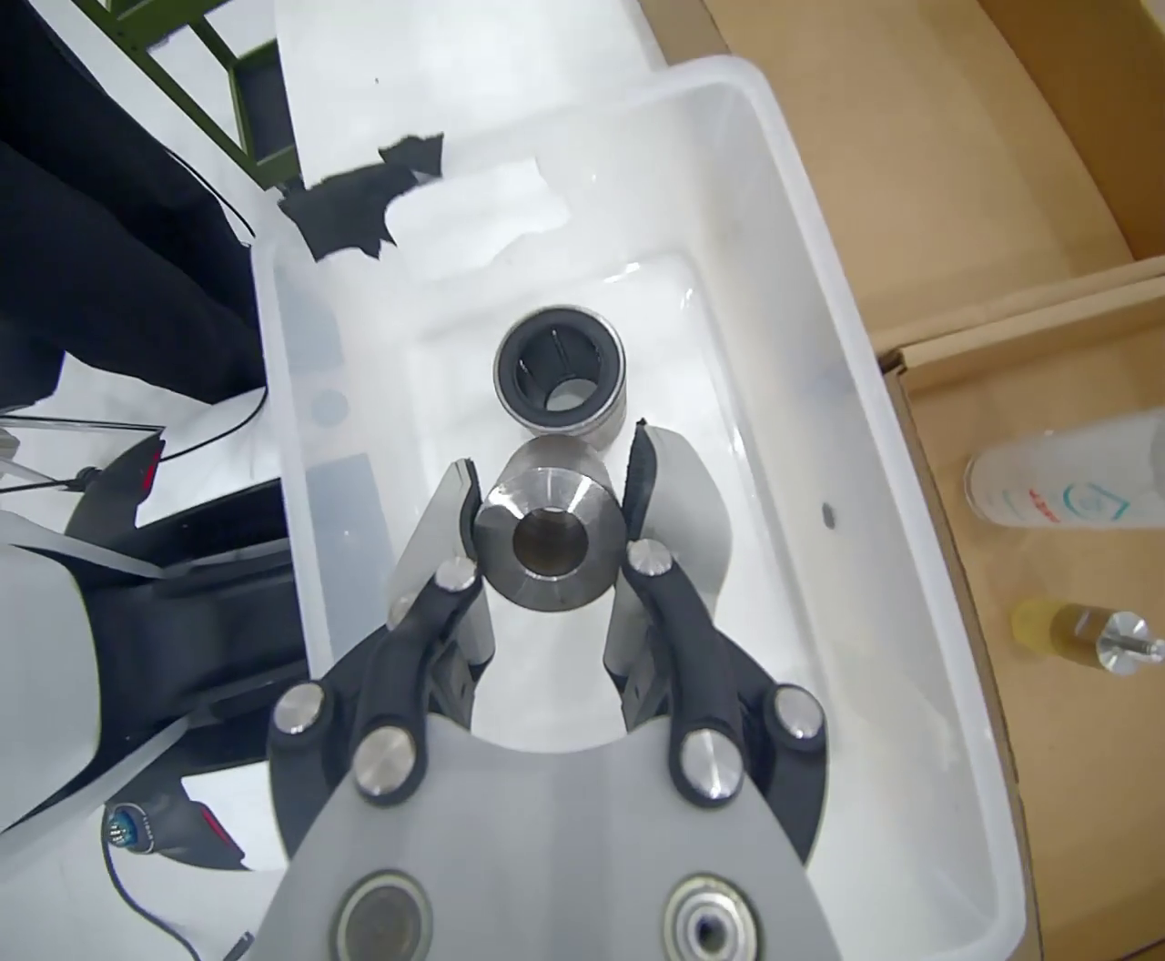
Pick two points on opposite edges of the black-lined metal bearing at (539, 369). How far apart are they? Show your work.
Physical size ≈ 5.1 cm
Endpoints: (493, 366), (625, 376)
Size in the image = √((625 - 493)² + (376 - 366)²) = 132 px
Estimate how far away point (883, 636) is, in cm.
14.2
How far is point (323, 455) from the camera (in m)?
0.160
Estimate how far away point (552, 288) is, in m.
0.241
